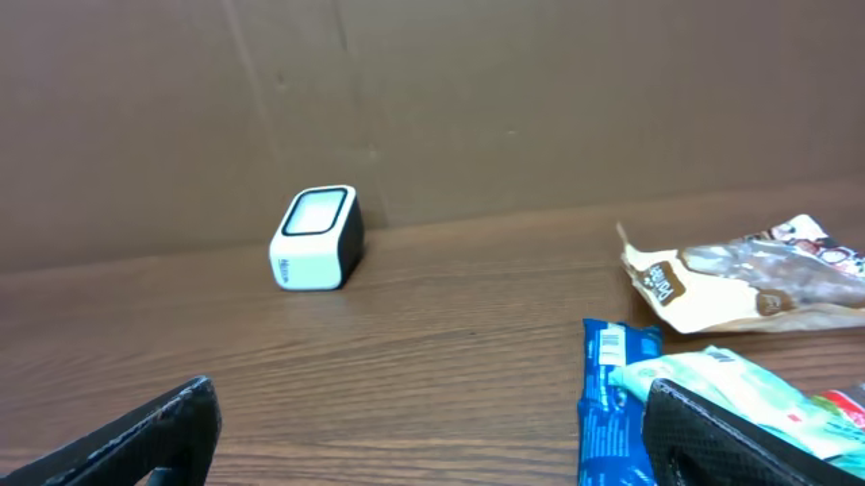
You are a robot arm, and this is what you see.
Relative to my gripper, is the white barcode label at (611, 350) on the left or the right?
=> Right
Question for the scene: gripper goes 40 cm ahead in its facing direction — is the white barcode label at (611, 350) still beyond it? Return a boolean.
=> False
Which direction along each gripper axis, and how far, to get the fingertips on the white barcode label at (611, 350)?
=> Right by 12.8 cm, then down by 12.8 cm, then forward by 17.9 cm
